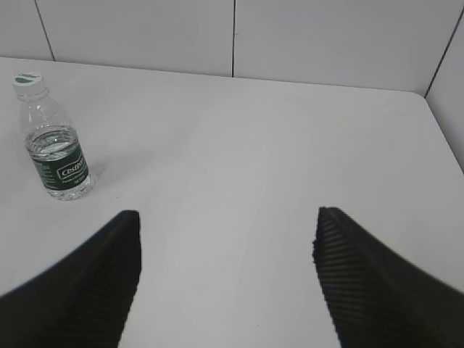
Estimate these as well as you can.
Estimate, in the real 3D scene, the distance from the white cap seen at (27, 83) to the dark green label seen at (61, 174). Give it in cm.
About 12.0cm
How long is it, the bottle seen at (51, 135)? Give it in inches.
About 6.8in
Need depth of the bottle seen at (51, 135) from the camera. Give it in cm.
About 42.4cm
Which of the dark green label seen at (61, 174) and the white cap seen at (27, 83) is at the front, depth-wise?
The white cap
